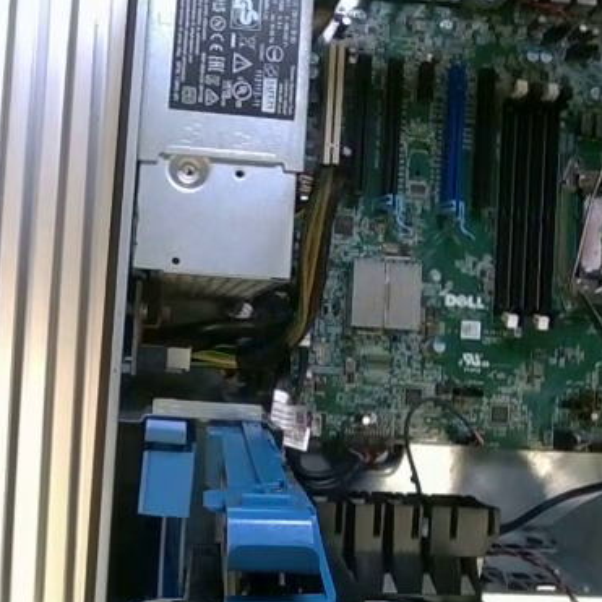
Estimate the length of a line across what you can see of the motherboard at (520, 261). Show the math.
Actual size ~ 28.6 cm
Edges: (515, 446), (528, 5)
Size in the image = sqrt((528 - 515)**2 + (446 - 5)**2) = 441 px
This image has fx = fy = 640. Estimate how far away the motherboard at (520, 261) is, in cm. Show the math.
Distance from the camera = focal length * actual size / size in the image = 640 * 28.6 / 441 = 41.5 cm
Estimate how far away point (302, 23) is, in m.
0.254
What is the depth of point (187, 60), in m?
0.249
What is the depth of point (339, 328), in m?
0.398
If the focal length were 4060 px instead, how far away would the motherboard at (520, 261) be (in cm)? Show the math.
Distance from the camera = focal length * actual size / size in the image = 4060 * 28.6 / 441 = 263.3 cm
